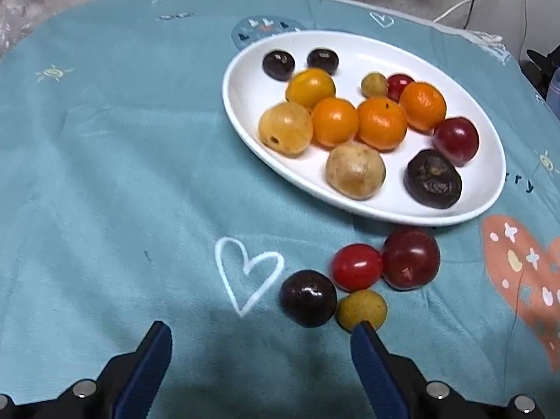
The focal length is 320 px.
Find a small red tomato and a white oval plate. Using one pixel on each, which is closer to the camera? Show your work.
Small red tomato: at (358, 265), depth: about 17.4 cm
White oval plate: at (249, 92), depth: about 25.3 cm
Comparison: 17.4 < 25.3
Closer: small red tomato
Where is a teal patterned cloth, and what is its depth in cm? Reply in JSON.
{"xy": [106, 193], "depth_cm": 21.0}
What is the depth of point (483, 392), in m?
0.154
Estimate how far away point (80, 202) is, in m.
0.206
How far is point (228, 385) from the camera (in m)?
0.159
